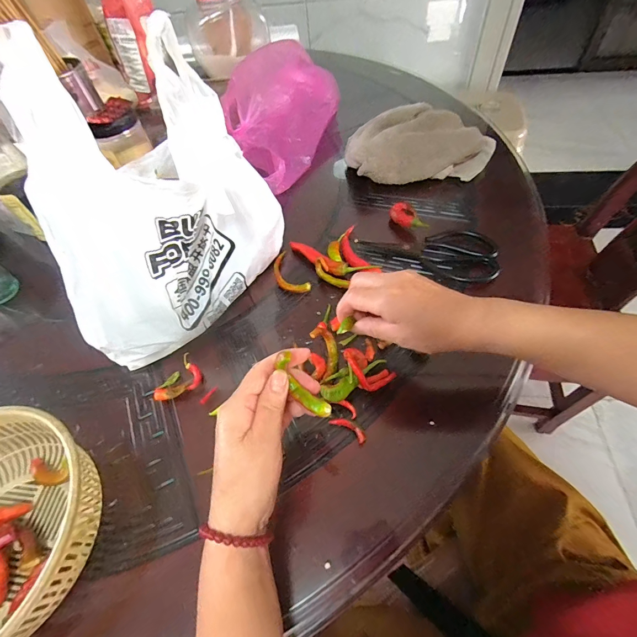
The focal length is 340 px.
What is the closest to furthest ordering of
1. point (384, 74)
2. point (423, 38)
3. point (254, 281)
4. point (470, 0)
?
point (254, 281)
point (384, 74)
point (470, 0)
point (423, 38)

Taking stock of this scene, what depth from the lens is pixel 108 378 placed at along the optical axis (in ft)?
1.369

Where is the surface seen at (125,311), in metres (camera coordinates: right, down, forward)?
(-0.195, -0.008, 0.347)

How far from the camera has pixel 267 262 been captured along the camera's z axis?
478mm

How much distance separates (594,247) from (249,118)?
0.890 m

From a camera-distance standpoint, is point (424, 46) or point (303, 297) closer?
point (303, 297)

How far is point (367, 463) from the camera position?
1.414 ft

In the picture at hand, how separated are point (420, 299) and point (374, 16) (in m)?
1.326

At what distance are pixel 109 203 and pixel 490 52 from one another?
52.75 inches

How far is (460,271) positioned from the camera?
17.62 inches

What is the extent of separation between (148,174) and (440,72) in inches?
50.82

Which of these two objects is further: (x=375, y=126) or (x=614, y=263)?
(x=614, y=263)

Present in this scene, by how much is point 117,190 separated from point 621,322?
1.406 ft

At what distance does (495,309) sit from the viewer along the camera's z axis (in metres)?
0.273

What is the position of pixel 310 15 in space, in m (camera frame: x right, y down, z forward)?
(-0.026, -0.992, 1.124)

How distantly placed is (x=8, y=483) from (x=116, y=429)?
0.340 feet

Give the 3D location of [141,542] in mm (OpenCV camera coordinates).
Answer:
(-164, 207, 317)

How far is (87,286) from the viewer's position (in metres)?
0.340

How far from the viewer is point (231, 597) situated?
0.708 ft

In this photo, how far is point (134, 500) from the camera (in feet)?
1.095

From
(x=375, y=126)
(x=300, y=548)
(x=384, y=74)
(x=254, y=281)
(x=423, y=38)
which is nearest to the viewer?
(x=300, y=548)

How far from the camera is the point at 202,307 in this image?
0.391 m

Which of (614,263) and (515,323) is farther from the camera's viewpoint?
(614,263)
